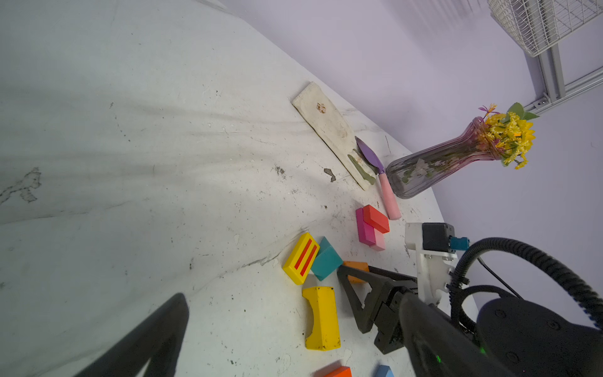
[request] Suppose a coordinate system puts the thick pink handle at a lower x than the striped block near column 298, row 264. Toward which image side, right or left, does x increase?
[reply] left
[request] If something were placed exactly halfway between the striped block near column 298, row 264 and the thick pink handle, would it appear to the right of the striped block near column 298, row 264?
[reply] yes
[request] If someone denied that the striped block near column 298, row 264 is farther from the camera than the thick pink handle, would they be right or wrong?
[reply] right
[request] Would the thick pink handle need a longer hook than the striped block near column 298, row 264 to pull it in to the camera?
[reply] yes
